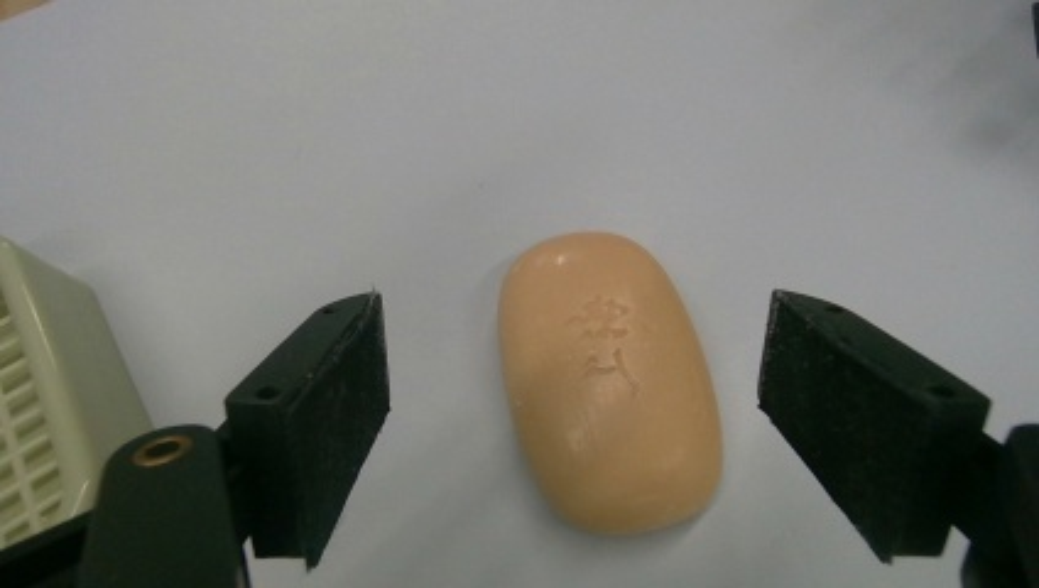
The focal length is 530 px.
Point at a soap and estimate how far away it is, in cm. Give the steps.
Location: (606, 376)
Edges: (570, 233), (644, 530)
Apparent size = √((644 − 570)² + (530 − 233)²) = 306 px
Actual size ≈ 8.9 cm
Depth = focal length × actual size / apparent size = 530 × 8.9 / 306 = 15.4 cm
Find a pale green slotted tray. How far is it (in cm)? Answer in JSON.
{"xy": [42, 393], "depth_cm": 14.1}
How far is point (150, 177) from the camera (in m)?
0.22
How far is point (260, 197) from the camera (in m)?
0.21
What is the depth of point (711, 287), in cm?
18.3
